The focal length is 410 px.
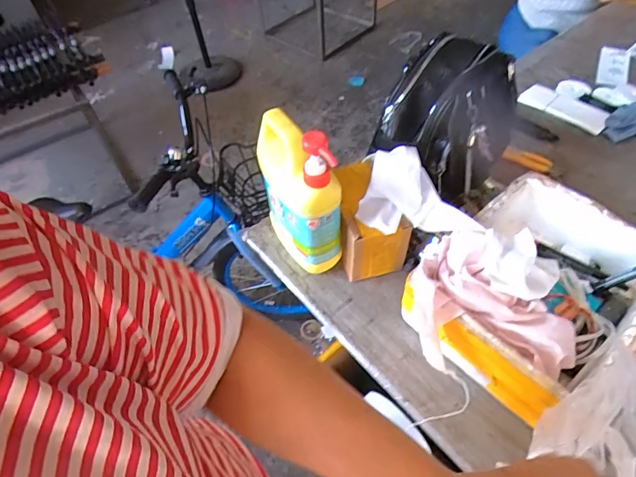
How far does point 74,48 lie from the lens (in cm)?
158.4

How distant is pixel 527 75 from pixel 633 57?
28.5 centimetres

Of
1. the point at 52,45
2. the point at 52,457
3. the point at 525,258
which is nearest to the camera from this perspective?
the point at 52,457

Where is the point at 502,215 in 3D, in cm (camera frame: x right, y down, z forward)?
(29.7, -3.7, 66.9)

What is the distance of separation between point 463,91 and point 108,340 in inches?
20.47

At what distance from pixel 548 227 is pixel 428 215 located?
219mm

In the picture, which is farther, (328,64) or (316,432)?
(328,64)

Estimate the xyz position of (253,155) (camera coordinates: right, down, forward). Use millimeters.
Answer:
(-163, -210, 1051)

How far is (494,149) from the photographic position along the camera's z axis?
0.612 metres

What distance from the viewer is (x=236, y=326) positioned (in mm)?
325

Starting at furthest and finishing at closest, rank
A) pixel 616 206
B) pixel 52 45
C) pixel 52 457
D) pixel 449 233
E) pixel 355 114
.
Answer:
pixel 355 114 > pixel 52 45 > pixel 616 206 > pixel 449 233 > pixel 52 457

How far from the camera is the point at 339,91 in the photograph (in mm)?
2226

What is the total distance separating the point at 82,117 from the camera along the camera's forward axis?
1719 millimetres

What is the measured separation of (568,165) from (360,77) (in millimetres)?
1686

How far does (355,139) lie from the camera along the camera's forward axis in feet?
6.515

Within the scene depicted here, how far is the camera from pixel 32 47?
1.538 meters

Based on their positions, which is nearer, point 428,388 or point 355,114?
point 428,388

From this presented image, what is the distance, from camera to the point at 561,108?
862 millimetres

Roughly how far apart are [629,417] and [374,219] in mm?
343

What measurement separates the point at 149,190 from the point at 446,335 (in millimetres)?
537

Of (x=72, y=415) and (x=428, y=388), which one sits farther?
(x=428, y=388)

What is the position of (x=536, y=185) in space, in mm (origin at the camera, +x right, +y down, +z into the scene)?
(327, -79, 622)

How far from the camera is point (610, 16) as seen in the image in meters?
1.109
